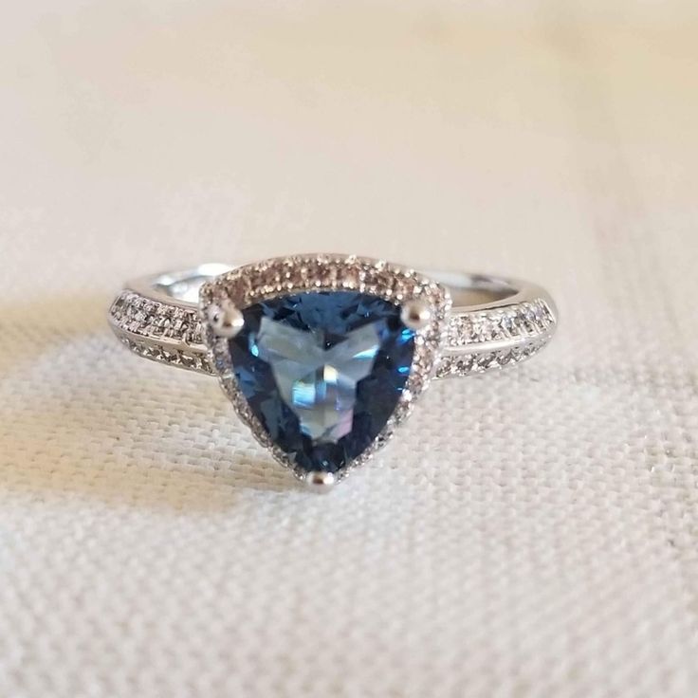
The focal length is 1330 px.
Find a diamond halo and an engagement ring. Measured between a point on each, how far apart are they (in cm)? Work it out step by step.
Diamond halo: at (326, 281), depth ≈ 5.6 cm
Engagement ring: at (329, 345), depth ≈ 5.6 cm
Gap in the image plane ≈ 0.3 cm
Depth gap = 5.6 - 5.6 = 0.0 cm
Total distance = sqrt(gap in the image plane^2 + depth gap^2) = sqrt(0.3^2 + 0.0^2) = 0.3 cm
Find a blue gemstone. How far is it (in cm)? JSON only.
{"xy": [323, 373], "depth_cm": 5.6}
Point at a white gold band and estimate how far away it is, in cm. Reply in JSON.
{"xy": [466, 339], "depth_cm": 6.1}
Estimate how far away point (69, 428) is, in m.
0.059
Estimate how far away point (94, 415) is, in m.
0.061
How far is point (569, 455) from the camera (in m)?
0.058
